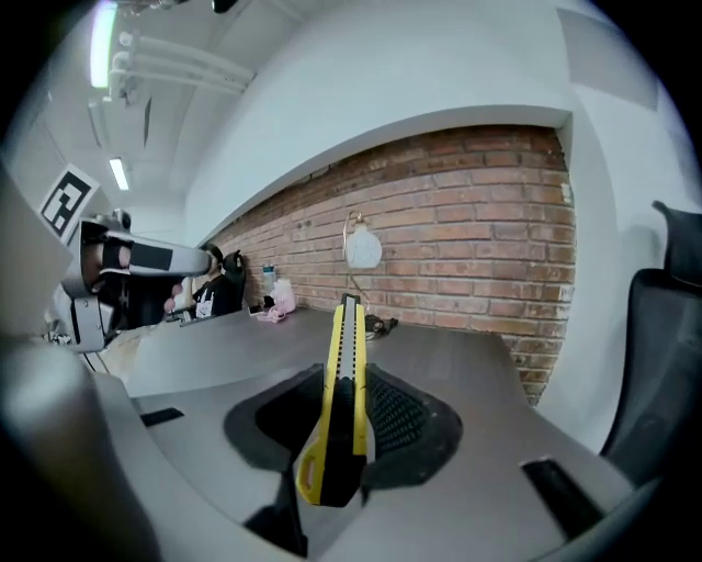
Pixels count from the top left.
**Question:** What's the range from the camera to pixel x=369, y=240? Roughly is fine.
**Answer:** 51 centimetres

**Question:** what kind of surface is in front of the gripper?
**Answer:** a grey tabletop

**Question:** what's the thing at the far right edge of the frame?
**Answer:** It's a black office chair.

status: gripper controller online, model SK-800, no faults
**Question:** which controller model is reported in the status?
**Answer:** The controller model is SK-800.

**Question:** How far back from the lens is pixel x=236, y=234? Roughly is fine.
**Answer:** 132 centimetres

**Question:** Give the depth of the knife at x=347, y=373 relative to the camera. Roughly is fine.
**Answer:** 11 centimetres

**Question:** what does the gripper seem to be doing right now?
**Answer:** holding a yellow and black box cutter

